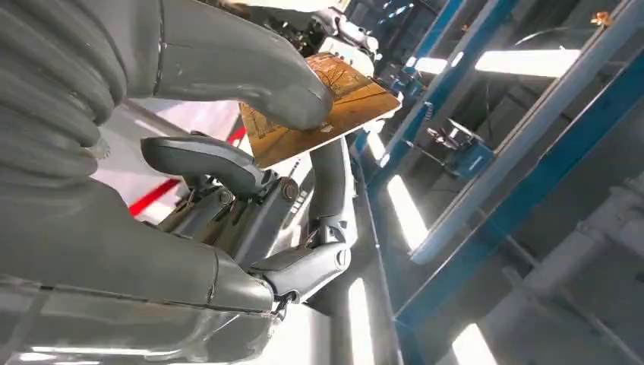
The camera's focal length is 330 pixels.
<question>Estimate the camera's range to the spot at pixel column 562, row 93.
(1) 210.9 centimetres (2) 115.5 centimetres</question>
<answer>(1)</answer>
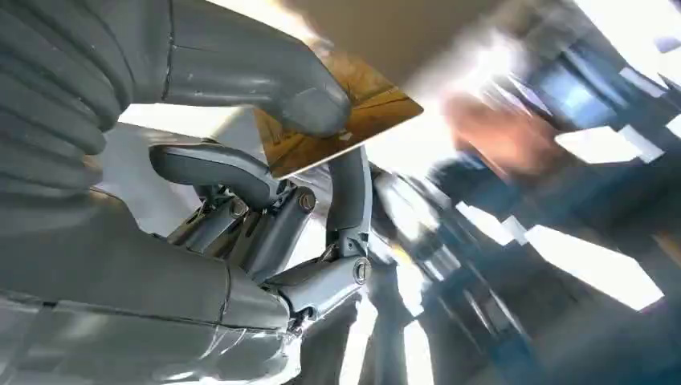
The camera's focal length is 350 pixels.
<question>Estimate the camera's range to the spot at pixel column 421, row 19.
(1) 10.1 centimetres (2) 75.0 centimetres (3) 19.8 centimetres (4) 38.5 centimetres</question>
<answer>(4)</answer>
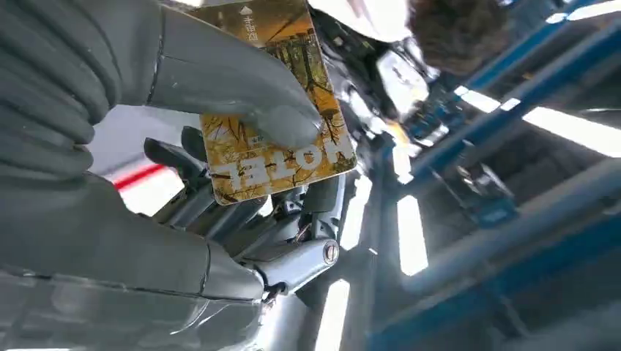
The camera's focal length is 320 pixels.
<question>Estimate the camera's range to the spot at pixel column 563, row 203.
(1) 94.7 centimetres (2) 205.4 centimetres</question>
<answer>(2)</answer>
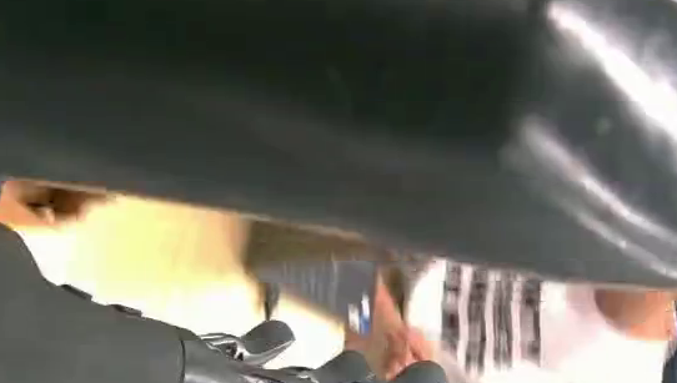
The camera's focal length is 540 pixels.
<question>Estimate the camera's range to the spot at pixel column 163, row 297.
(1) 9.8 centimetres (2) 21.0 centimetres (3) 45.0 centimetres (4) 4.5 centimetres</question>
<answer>(3)</answer>
